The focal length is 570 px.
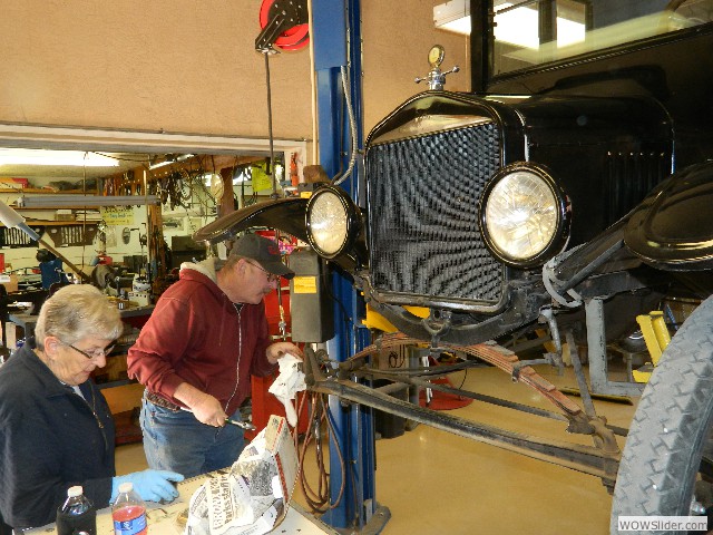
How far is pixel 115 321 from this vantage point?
1936mm

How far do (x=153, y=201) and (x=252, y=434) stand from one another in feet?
6.03

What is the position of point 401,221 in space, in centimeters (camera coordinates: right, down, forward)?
(14, -14, 171)

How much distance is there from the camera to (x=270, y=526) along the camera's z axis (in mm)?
1539

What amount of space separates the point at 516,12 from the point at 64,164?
5.34m

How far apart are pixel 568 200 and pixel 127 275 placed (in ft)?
20.2

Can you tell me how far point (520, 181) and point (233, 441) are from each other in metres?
1.95

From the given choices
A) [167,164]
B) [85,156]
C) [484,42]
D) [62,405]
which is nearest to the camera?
[62,405]

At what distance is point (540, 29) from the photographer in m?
2.15

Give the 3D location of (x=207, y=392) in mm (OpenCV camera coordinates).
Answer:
(-656, 553, 2494)

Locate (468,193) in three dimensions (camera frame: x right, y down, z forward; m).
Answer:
(0.30, -0.20, 1.50)

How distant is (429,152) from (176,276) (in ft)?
14.3

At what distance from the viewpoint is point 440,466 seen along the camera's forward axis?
154 inches

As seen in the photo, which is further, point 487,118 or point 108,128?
point 108,128

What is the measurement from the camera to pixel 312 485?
12.1 ft

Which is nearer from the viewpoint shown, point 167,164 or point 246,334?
point 246,334

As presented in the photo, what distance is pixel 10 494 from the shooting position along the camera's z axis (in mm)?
1656

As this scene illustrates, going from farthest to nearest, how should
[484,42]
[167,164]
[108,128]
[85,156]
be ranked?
[167,164], [85,156], [108,128], [484,42]

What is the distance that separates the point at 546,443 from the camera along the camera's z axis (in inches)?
50.3

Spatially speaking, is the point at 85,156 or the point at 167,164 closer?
the point at 85,156

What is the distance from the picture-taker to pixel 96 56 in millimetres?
3135

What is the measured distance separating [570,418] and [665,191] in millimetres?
623

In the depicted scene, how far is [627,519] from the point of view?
99 centimetres
